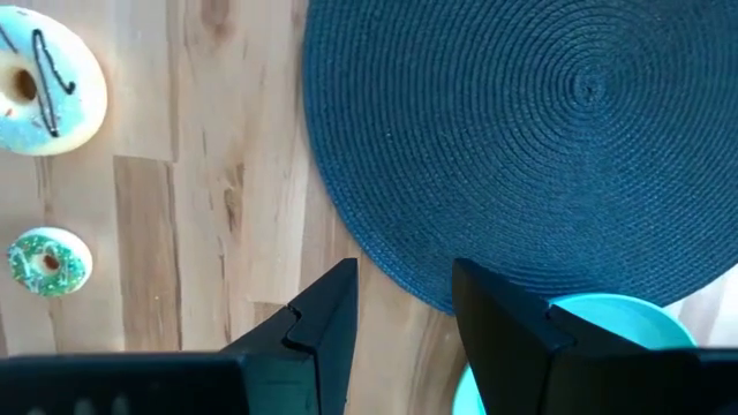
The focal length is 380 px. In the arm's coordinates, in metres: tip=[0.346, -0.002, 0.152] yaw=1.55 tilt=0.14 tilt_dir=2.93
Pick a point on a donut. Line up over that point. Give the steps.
Donut: pixel (50, 257)
Going straight down, the gripper lands at: (385, 184)
Gap right in the picture ≈ -0.238 m
Gap up in the picture ≈ -0.050 m
Picture right, in the arm's axes = (cos(yaw), sin(yaw)) = (cos(1.55), sin(1.55)) = (0.021, 1.000)
Picture up, in the arm's axes = (-sin(yaw), cos(yaw)) = (-1.000, 0.021)
Move = gap right × picture right + gap up × picture up = -0.238 × (0.021, 1.000) + (-0.050) × (-1.000, 0.021) = (0.045, -0.239) m
Target = tip + move = (0.346, -0.002) + (0.045, -0.239) = (0.391, -0.241) m
Distance to move = √(0.045² + (-0.239)²) = 0.243 m
Lined up before the move (within 0.02 m)? 0.243 ≥ 0.02, so no
